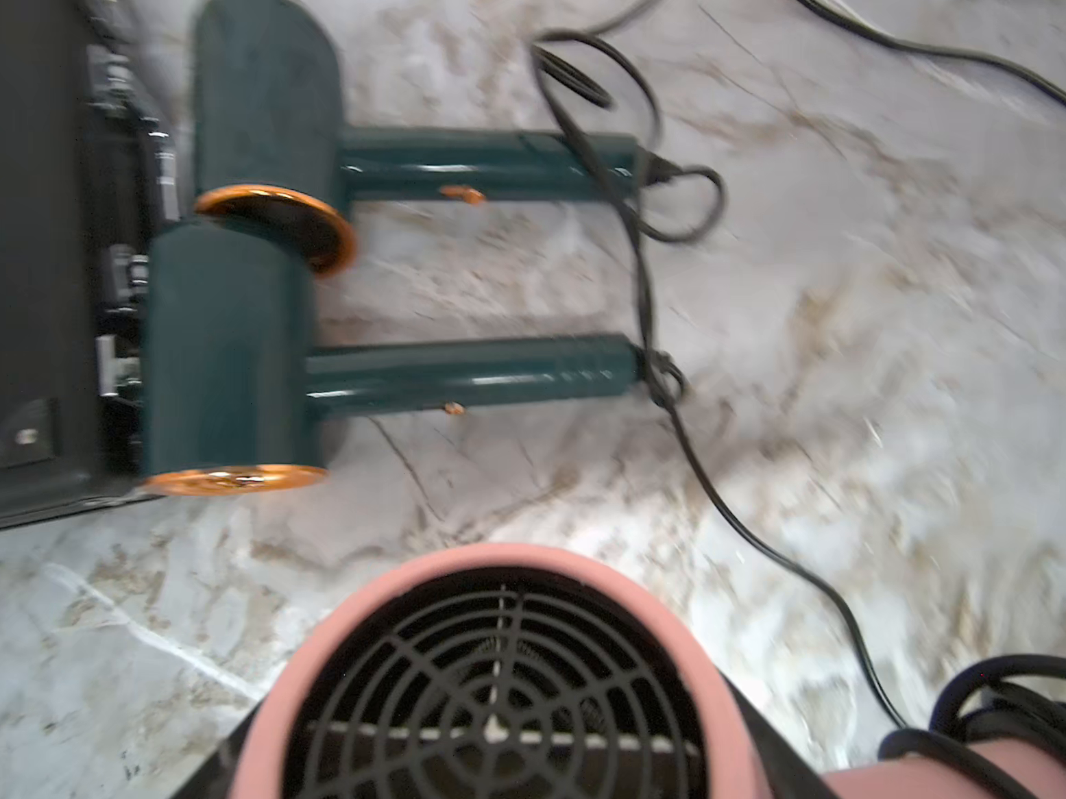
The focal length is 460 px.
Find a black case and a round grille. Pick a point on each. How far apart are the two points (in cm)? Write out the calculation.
Black case: pixel (1, 183), depth ≈ 20.1 cm
Round grille: pixel (499, 700), depth ≈ 6.9 cm
Difference in the image plane ≈ 25.8 cm
Depth difference = 20.1 - 6.9 = 13.2 cm
Total distance = √(difference in the image plane² + depth difference²) = √(25.8² + 13.2²) = 29.0 cm
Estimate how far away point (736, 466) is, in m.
0.266
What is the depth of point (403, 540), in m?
0.249
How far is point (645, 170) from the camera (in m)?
0.262
